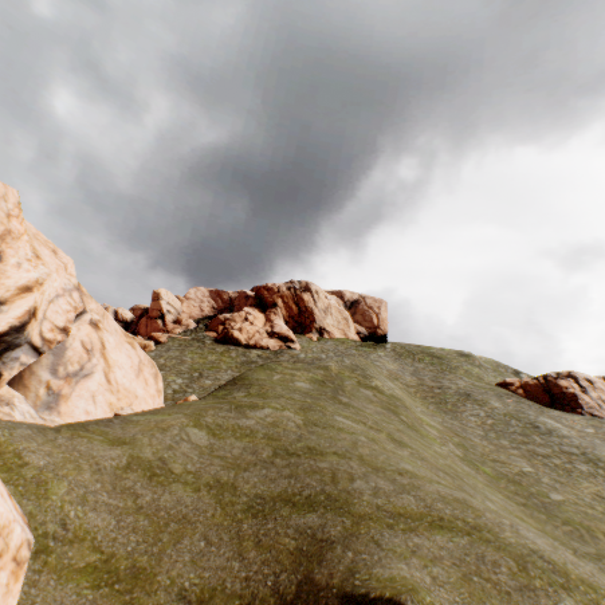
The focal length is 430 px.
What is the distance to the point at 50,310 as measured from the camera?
1361cm

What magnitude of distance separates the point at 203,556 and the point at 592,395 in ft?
183

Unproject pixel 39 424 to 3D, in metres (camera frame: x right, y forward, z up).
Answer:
(-7.64, 11.60, -3.58)

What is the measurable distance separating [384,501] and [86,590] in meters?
6.52

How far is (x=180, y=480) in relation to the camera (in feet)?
35.3

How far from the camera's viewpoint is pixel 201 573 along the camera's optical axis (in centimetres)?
754

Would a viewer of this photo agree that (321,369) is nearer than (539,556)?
No

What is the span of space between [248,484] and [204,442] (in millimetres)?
2832

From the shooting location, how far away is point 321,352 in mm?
60929

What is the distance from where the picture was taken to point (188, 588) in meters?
7.15

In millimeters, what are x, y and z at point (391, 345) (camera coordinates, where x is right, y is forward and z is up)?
(13912, 70050, -7254)

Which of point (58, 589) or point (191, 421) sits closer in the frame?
point (58, 589)

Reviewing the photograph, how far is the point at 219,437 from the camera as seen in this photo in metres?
13.8

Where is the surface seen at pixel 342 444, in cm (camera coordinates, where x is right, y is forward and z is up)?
(131, 1433, -485)

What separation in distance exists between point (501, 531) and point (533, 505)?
12.7m

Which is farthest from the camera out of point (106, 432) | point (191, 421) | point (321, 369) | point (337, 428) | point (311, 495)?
point (321, 369)

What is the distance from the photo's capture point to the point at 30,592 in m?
6.52

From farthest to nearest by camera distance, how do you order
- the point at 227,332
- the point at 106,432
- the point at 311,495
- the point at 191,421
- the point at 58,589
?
1. the point at 227,332
2. the point at 191,421
3. the point at 106,432
4. the point at 311,495
5. the point at 58,589

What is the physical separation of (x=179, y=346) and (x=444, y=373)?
37.0 meters

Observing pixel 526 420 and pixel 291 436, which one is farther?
pixel 526 420

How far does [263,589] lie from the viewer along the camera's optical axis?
7020mm

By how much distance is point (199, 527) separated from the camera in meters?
8.89

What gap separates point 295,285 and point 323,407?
55475mm
